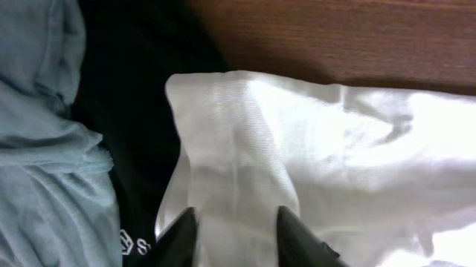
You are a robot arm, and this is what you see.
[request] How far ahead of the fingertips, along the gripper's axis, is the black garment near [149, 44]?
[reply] around 0.065 m
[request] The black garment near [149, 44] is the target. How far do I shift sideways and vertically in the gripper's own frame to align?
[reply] left by 0.047 m, then up by 0.059 m
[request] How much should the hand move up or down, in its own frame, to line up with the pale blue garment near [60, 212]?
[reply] down by 0.034 m
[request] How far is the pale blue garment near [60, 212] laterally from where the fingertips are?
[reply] left by 0.107 m
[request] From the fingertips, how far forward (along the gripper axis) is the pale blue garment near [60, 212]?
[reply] around 0.038 m
